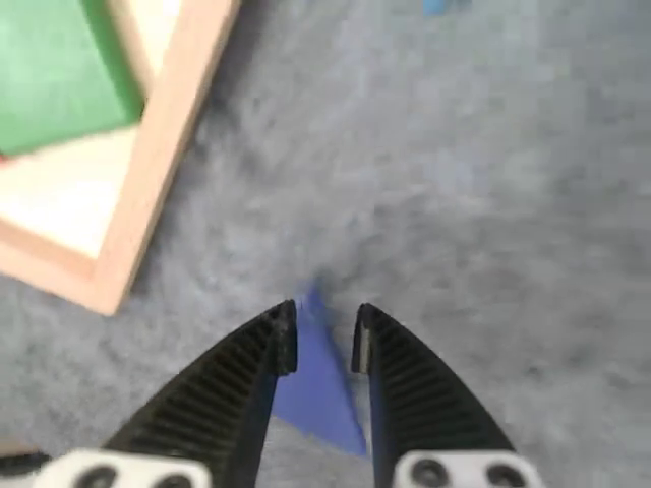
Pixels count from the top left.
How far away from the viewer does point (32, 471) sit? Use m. 0.176
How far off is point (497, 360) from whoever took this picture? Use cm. 15.0
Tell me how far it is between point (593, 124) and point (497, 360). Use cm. 7.7
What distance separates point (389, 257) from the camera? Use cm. 13.4
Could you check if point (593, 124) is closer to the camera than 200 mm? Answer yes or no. yes
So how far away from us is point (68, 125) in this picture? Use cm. 11.0
